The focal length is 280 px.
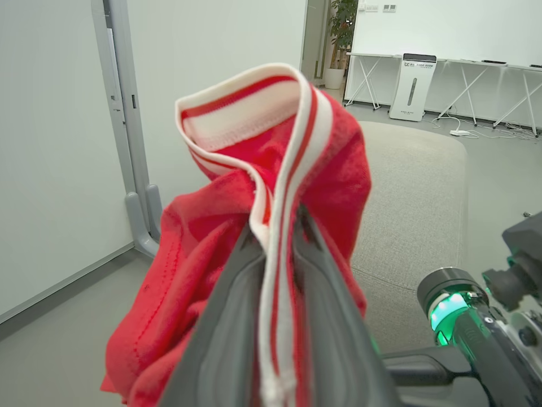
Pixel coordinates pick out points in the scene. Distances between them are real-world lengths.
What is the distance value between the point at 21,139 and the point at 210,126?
64.9 cm

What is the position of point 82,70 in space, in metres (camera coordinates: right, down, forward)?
(-0.415, -0.292, 0.589)

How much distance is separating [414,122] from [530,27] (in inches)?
53.17

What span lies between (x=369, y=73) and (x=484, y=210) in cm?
275.5

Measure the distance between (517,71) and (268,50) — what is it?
3045 mm

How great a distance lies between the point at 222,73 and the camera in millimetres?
950

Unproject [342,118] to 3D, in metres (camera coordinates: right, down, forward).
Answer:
(0.023, -0.027, 0.089)

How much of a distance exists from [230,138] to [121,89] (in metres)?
0.732

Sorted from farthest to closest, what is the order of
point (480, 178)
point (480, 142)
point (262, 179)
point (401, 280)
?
point (480, 142) → point (480, 178) → point (401, 280) → point (262, 179)

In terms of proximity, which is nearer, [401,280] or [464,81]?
[401,280]

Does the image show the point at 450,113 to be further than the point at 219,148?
Yes

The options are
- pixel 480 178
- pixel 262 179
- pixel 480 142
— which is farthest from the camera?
pixel 480 142

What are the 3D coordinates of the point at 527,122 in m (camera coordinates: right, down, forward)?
(2.702, -0.851, 2.767)

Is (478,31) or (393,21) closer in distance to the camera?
(478,31)

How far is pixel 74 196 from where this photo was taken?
652mm

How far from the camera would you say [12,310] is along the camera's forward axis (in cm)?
60.0

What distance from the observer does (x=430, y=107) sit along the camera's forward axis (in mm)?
3303

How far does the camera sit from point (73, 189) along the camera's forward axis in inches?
25.45

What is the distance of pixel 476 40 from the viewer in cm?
277.5

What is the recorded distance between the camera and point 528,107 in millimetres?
2717

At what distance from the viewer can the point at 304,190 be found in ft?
0.290

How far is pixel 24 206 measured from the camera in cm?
56.8

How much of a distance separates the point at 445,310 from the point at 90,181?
75.7 centimetres
